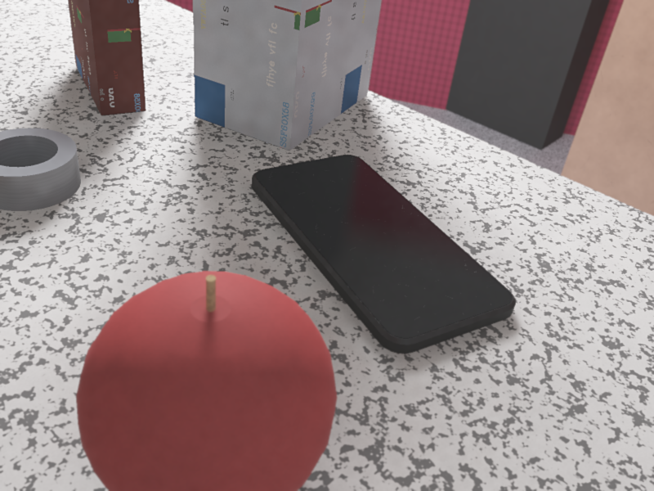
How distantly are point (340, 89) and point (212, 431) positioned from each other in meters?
0.302

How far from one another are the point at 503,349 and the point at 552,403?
1.18 inches

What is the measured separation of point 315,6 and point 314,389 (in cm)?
24.3

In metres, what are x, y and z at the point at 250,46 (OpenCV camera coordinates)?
(-0.042, -0.111, 0.363)

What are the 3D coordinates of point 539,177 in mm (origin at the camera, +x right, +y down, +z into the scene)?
(128, -41, 393)

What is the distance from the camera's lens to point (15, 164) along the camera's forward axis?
33.6 cm

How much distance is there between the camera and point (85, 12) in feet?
1.226

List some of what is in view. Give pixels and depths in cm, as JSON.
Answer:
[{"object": "phone", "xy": [382, 253], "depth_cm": 29.9}]

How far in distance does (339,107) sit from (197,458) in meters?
0.309

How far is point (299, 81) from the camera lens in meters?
0.364

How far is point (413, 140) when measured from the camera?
41.5 cm

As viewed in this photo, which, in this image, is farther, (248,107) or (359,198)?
(248,107)

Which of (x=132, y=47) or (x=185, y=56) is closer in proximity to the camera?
(x=132, y=47)

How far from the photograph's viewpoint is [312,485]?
20.8 cm

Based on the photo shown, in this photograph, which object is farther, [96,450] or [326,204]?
[326,204]

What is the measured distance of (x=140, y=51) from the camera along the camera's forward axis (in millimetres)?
385

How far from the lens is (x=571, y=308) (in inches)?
11.58

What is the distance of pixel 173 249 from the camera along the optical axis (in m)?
0.299
